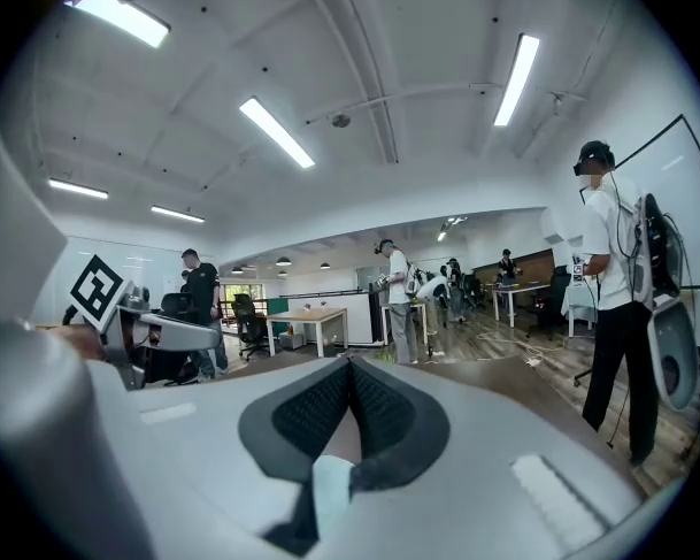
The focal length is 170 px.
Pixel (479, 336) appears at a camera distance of 251.9 centimetres.
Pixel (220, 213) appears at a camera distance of 414.7 centimetres.
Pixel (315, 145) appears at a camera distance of 244.5 centimetres.
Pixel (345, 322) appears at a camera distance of 296.9 centimetres.
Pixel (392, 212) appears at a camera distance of 278.2 centimetres.
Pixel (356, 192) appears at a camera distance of 299.9 centimetres.
